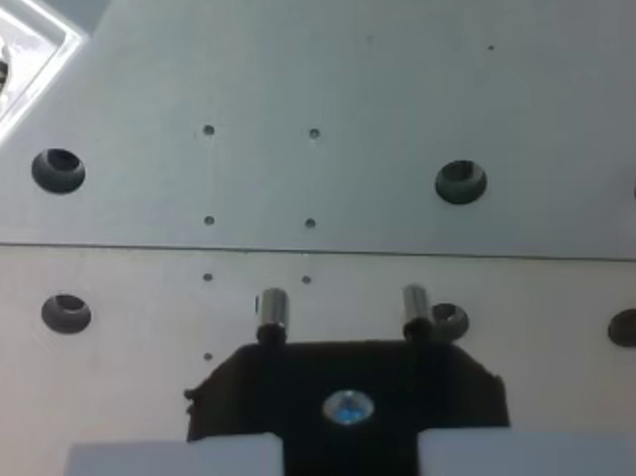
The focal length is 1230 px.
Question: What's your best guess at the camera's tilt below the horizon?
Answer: 58°

